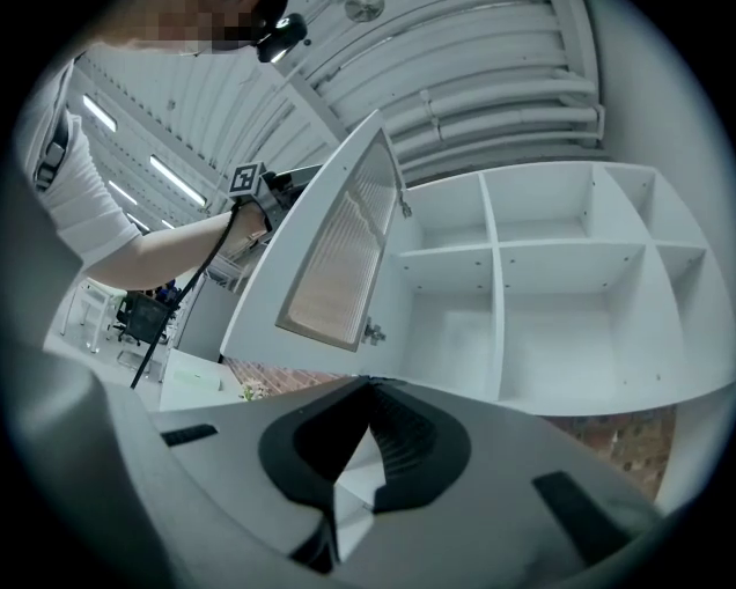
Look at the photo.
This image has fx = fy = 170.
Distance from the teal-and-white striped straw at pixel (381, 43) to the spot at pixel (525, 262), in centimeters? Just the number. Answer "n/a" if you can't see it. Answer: n/a
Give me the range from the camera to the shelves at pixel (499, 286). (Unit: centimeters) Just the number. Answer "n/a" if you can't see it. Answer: 28.3
